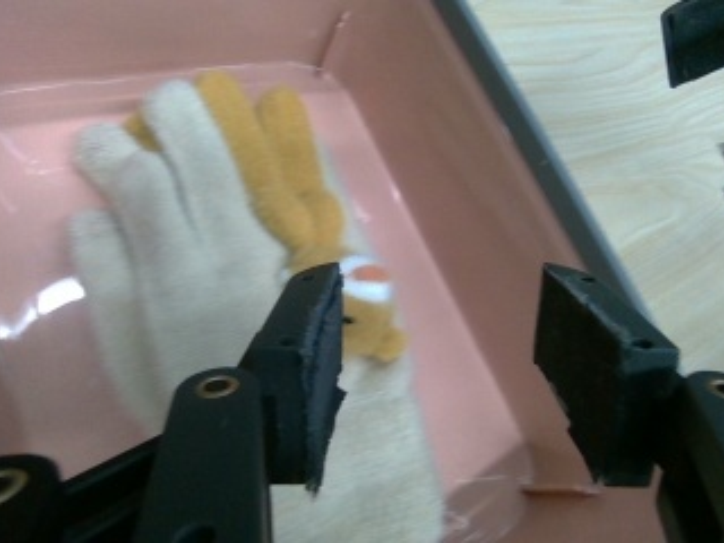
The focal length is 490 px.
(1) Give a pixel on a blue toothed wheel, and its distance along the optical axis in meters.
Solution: No blue toothed wheel in view, so I can't say.
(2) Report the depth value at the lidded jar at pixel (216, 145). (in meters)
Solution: The camera can't see the lidded jar from here.
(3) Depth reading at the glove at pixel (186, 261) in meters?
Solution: 0.163 metres
